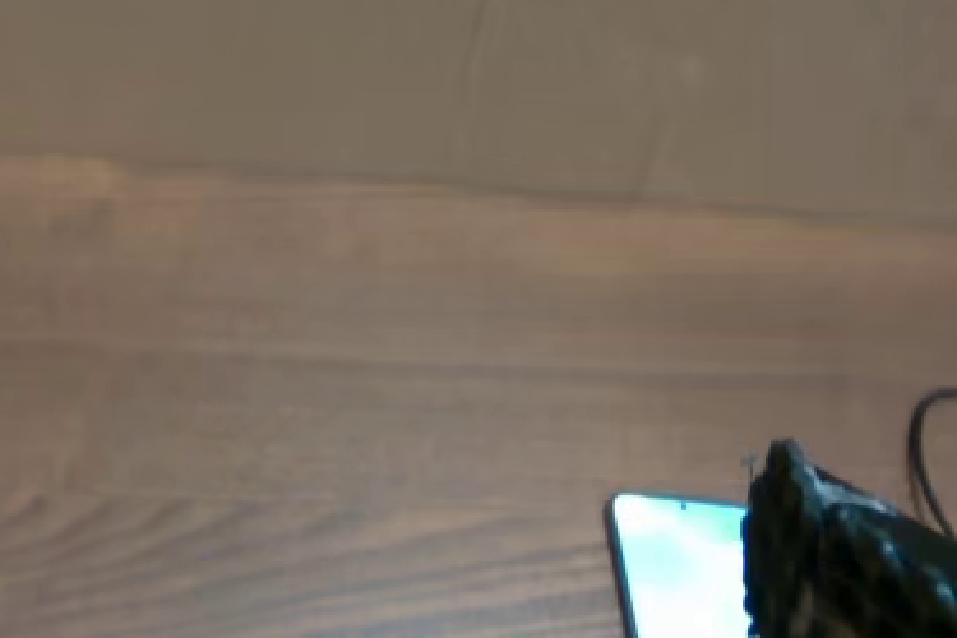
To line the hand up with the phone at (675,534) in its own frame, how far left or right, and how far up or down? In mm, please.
Right: 147 millimetres, then down: 243 millimetres
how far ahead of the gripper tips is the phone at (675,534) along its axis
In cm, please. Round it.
22 centimetres
